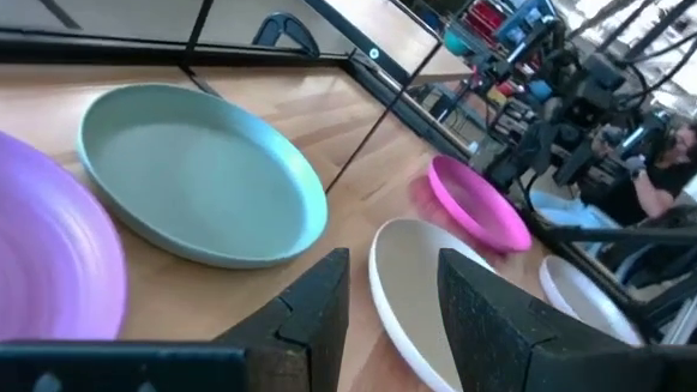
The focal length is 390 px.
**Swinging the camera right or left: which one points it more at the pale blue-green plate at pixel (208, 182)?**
Left.

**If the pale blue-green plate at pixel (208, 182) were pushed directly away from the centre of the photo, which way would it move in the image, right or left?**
Left.

